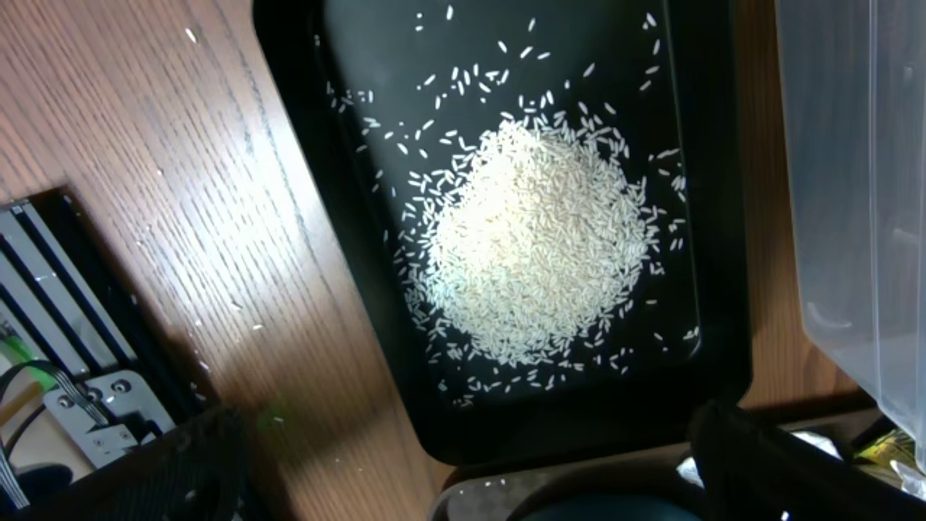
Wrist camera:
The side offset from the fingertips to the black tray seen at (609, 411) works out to 8.9 cm right.
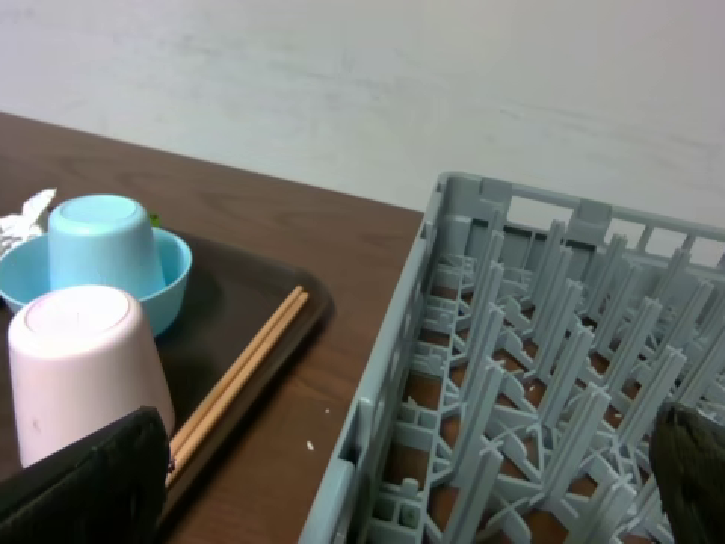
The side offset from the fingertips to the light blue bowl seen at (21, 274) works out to 24.7 cm left.
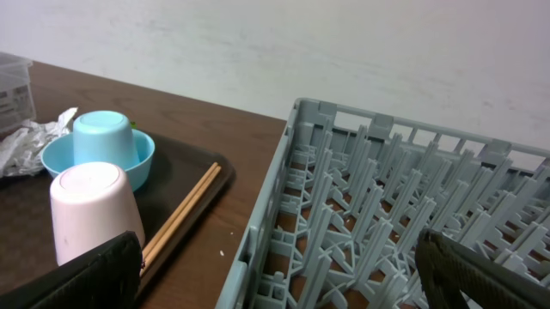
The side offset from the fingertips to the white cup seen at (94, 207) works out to 13.8 cm left.
